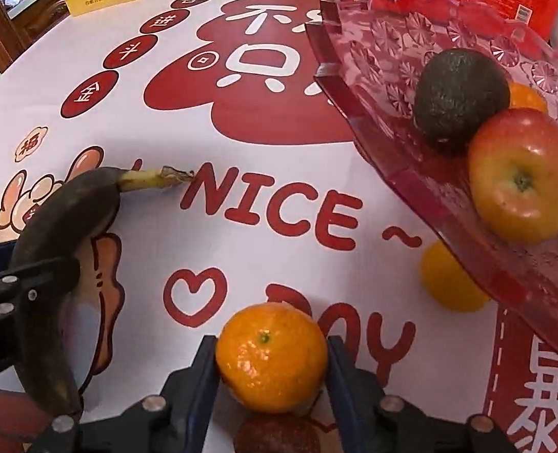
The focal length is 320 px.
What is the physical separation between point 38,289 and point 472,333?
0.645ft

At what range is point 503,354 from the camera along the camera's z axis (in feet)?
0.378

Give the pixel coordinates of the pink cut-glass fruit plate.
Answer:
(373,62)

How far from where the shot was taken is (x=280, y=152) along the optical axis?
17.2 cm

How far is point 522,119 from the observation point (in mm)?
107

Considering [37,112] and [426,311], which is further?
[37,112]

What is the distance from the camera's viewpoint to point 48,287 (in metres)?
0.108

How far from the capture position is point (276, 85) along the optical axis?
0.666ft

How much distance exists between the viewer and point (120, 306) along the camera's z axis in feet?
0.437

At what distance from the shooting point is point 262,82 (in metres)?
0.205

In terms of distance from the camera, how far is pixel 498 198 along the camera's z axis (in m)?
0.117

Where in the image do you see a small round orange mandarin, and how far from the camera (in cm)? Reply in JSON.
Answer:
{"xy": [271, 356], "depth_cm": 9.0}

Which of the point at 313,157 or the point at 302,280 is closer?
the point at 302,280

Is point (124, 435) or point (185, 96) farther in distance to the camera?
point (185, 96)

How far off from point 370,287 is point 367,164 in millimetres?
71

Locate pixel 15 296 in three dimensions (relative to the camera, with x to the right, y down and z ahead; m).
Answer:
(-0.099, 0.023, 0.085)

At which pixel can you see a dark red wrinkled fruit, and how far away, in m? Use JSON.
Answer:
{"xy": [277, 448], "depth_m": 0.082}

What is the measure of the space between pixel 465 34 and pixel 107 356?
1.041ft

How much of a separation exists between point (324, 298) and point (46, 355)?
12.9 centimetres

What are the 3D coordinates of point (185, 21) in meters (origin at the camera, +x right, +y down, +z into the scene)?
(-0.096, -0.221, 0.271)
